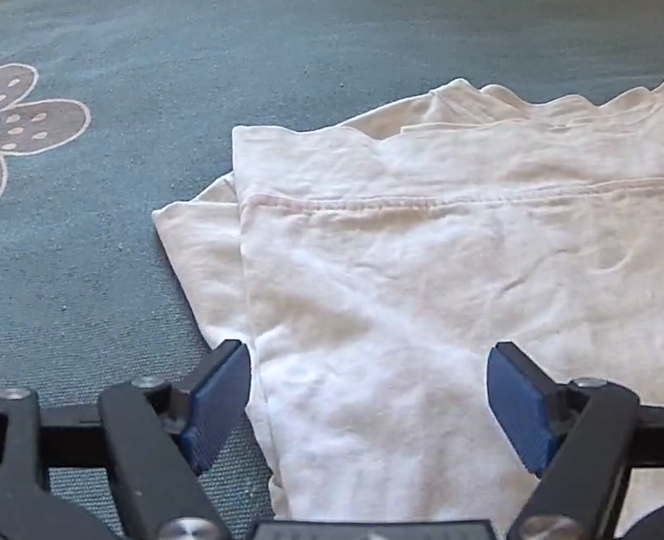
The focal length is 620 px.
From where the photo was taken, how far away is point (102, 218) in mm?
257

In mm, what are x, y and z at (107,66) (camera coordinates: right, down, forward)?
(-144, -126, 356)

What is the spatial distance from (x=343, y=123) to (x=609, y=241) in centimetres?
13.9

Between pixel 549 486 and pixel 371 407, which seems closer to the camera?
pixel 549 486

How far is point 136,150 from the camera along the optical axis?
296 mm

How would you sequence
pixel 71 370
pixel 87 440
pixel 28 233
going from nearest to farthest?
pixel 87 440
pixel 71 370
pixel 28 233

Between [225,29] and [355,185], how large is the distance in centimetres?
19.6

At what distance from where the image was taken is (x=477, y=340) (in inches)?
7.93

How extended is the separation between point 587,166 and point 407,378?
0.16 meters

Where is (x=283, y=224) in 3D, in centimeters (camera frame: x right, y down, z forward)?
(-1.9, -1.8, 24.2)

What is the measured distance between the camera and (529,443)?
0.11 meters

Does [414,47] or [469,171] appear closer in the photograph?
[469,171]

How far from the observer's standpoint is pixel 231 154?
0.29m

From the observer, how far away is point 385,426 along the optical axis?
176mm

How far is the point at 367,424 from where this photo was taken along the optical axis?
176mm

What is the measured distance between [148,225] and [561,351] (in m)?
0.17

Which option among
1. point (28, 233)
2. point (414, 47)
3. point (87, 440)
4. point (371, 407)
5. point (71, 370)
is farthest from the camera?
point (414, 47)

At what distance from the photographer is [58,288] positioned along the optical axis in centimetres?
23.0

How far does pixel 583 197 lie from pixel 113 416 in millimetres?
230

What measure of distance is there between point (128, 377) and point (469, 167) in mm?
173

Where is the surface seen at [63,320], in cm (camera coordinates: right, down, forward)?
(-10.2, 2.1, 21.8)

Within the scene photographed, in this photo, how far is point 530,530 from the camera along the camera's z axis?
0.205 ft

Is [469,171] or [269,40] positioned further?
[269,40]
